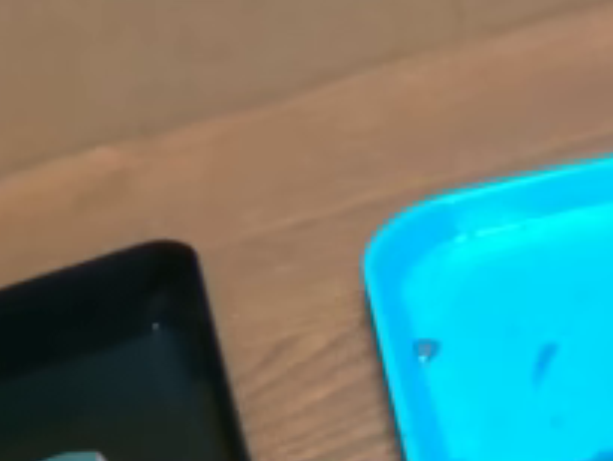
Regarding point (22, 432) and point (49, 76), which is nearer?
point (22, 432)

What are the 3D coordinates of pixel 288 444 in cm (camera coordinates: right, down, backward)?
(-0.7, 7.8, -35.5)

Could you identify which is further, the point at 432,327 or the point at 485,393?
the point at 432,327

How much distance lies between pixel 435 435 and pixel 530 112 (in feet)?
0.808

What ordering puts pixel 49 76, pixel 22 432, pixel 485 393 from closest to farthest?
pixel 485 393 → pixel 22 432 → pixel 49 76

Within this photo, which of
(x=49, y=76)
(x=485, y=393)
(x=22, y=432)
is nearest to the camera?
(x=485, y=393)

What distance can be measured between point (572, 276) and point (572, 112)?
0.148m

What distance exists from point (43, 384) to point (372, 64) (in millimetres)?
322

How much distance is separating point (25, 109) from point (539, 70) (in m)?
0.319

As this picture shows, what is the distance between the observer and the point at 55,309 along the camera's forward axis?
0.409 metres

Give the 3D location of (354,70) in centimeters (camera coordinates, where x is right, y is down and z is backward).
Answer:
(2.9, -10.3, -63.6)

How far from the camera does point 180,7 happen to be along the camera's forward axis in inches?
23.78

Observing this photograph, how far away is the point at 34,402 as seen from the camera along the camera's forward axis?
403 millimetres

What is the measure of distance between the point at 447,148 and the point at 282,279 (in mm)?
126

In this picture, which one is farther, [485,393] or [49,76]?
[49,76]

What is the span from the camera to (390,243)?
422 millimetres

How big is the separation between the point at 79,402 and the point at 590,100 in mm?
305

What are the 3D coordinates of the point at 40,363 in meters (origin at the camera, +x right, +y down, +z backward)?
(-0.118, 0.059, -0.420)

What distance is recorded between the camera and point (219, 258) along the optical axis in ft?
1.552

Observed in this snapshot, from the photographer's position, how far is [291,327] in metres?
0.415

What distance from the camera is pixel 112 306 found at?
0.416 meters

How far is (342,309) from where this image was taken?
1.370ft

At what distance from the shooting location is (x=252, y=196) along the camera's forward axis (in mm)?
522
